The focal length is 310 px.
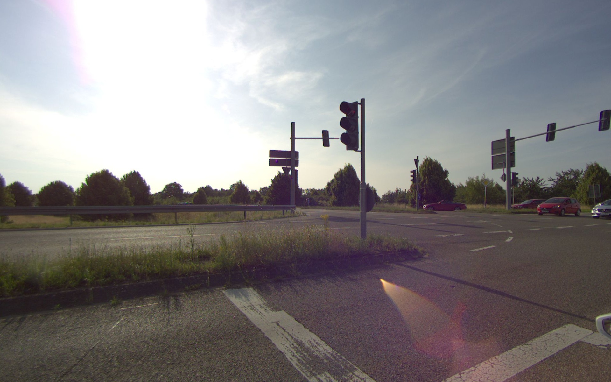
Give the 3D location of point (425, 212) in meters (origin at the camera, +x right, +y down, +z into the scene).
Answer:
(8.99, 1.39, 23.86)

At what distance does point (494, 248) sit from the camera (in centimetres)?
847

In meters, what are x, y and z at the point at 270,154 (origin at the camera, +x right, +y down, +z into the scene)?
(-3.05, -3.03, 25.75)

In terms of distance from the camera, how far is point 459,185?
7457cm

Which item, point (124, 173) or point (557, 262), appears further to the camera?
point (124, 173)

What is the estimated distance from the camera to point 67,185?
240ft

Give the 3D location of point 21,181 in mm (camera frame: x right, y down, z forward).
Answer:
(-71042, -2831, 77822)

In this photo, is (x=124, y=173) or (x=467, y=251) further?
(x=124, y=173)

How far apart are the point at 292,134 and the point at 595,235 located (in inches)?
774

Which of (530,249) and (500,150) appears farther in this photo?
(500,150)

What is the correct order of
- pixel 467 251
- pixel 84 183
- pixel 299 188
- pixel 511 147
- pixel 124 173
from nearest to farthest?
pixel 467 251 < pixel 511 147 < pixel 84 183 < pixel 124 173 < pixel 299 188

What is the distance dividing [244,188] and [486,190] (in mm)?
52855

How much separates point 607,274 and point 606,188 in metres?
62.5

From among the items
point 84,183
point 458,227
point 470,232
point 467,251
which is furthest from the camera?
point 84,183

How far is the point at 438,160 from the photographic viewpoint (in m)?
47.0

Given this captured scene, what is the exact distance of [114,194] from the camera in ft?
124

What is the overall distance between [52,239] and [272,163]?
59.0 ft

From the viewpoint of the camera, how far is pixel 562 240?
1027cm

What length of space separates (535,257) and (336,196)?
48177 mm

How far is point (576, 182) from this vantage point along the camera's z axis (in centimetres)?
5562

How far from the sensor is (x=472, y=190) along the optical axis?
60927mm

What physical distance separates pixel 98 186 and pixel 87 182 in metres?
1.39

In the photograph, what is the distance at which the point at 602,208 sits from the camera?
881 inches
